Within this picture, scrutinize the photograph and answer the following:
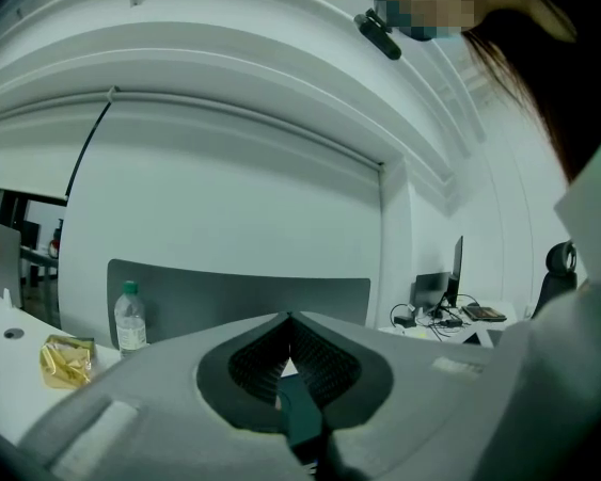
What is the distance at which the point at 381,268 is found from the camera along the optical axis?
102.5cm

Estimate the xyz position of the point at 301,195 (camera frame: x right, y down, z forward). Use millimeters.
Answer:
(6, -229, 803)

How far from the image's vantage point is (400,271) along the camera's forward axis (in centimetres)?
91.3

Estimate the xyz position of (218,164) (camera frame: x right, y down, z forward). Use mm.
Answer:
(-366, -338, 626)

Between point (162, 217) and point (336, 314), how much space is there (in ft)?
2.47

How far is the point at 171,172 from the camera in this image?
0.53m

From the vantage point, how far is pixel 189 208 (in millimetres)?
567

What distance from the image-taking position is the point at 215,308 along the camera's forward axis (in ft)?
1.15

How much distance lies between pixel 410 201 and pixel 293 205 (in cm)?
76.6

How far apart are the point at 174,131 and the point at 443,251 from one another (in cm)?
220.9

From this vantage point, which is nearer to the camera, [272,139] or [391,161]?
[272,139]

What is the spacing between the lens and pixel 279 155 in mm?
761

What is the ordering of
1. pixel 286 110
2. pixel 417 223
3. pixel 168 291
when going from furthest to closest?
pixel 417 223
pixel 286 110
pixel 168 291

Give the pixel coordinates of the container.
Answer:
(300, 416)

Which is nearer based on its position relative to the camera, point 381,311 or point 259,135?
point 259,135

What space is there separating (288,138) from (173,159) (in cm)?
59.3

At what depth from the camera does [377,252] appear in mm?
1031

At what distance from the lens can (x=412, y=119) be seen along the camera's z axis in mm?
930
